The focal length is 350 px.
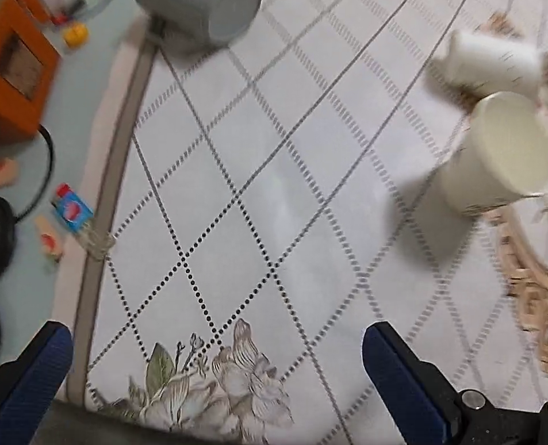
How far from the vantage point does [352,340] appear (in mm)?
249

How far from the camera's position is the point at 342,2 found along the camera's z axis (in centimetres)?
32.9

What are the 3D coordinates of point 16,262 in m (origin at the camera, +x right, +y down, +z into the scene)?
(-0.239, 0.039, 0.266)

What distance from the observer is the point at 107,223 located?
0.271m

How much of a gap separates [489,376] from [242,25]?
38.9 cm

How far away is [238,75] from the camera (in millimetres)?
304

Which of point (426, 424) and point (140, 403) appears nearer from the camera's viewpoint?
point (426, 424)

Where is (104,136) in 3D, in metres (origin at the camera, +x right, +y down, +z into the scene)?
(-0.154, -0.080, 0.291)

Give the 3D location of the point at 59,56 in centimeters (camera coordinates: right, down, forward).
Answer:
(-24.0, -19.5, 31.9)

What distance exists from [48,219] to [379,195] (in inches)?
11.45

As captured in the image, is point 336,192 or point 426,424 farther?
point 336,192

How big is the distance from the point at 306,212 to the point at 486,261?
16.4 centimetres

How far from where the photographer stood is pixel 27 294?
25.9 cm

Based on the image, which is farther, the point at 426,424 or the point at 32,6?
the point at 32,6

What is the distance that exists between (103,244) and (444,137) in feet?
1.021

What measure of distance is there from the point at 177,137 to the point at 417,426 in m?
0.275

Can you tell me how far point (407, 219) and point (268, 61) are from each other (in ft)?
0.617

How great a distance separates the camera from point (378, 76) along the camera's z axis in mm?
304

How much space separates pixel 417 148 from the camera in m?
0.286

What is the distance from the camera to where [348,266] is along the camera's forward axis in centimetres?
26.2

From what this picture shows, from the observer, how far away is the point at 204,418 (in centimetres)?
23.3

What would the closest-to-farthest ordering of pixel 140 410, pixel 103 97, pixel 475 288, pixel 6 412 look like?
pixel 6 412, pixel 140 410, pixel 475 288, pixel 103 97

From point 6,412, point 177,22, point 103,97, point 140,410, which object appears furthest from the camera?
point 103,97
